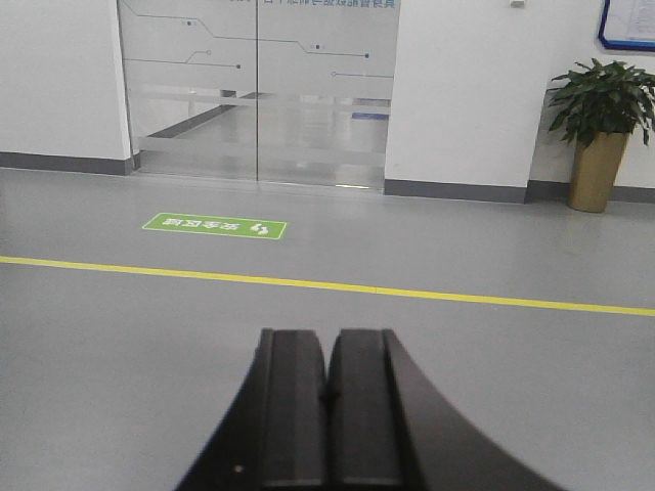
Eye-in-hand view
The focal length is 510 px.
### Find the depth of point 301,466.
9 cm.

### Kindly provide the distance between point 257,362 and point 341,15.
345 cm.

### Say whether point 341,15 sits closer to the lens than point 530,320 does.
No.

